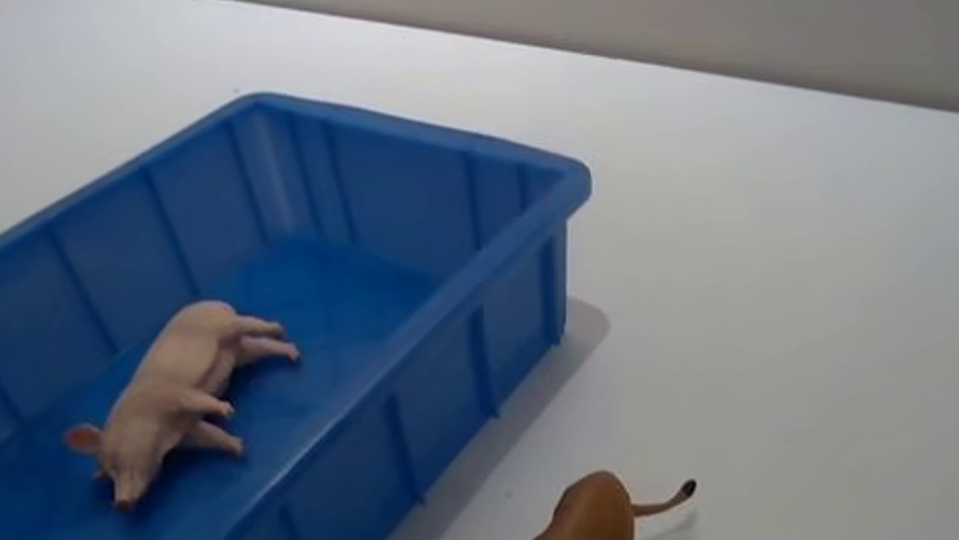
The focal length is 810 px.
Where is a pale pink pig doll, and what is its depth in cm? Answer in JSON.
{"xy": [182, 378], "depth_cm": 29.0}
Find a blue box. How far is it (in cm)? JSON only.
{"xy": [402, 245], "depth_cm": 36.4}
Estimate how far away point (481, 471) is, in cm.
28.4
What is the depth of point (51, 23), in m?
0.686
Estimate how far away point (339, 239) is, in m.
0.385
